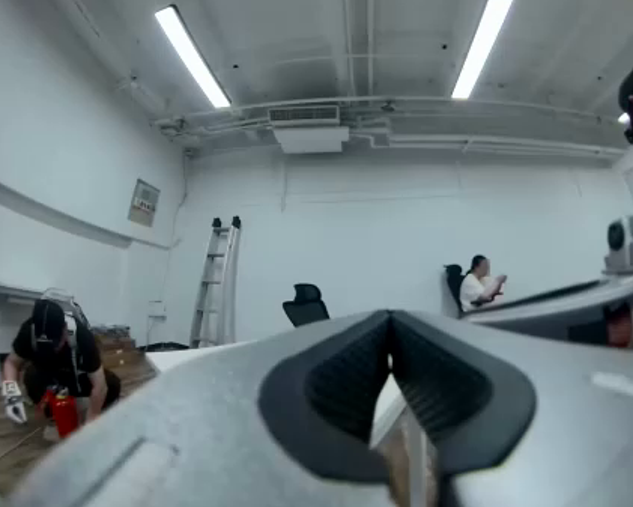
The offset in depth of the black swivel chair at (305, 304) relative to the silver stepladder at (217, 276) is -0.99 m.
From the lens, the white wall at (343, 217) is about 2.73 m away.
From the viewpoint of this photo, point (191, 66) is 1.49 m away.
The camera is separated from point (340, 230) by 2.71 m.
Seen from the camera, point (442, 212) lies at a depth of 2.45 m.
